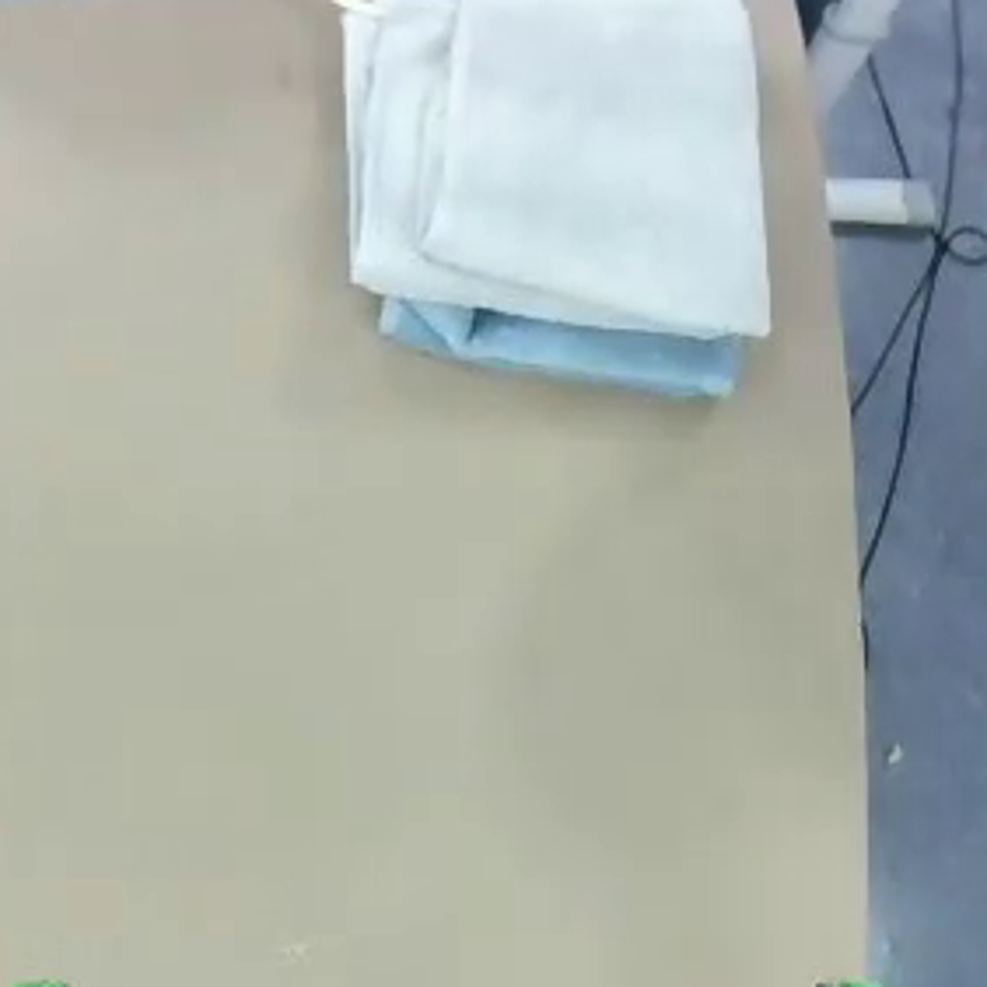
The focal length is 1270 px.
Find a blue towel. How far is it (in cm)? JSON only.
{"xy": [565, 351], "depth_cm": 56.3}
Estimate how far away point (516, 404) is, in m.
0.581
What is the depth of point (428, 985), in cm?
56.9
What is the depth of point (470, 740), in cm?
57.4
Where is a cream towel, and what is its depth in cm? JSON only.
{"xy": [565, 138], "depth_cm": 55.0}
